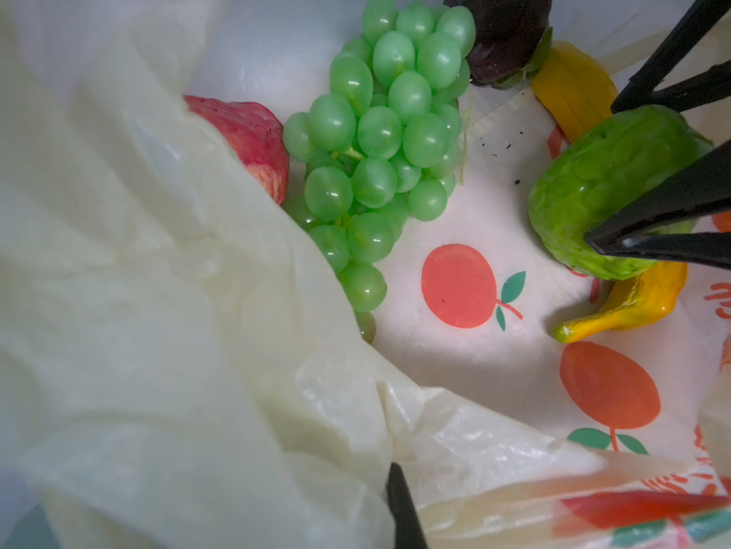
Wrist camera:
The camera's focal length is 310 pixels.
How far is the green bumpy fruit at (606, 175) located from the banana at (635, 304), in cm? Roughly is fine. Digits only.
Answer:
6
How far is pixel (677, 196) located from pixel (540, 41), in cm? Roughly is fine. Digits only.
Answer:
13
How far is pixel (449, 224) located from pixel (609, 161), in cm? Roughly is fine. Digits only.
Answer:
7
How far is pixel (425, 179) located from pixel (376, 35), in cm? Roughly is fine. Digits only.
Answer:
6
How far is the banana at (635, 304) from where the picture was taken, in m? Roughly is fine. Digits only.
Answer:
0.13
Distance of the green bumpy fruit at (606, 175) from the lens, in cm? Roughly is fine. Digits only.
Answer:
12
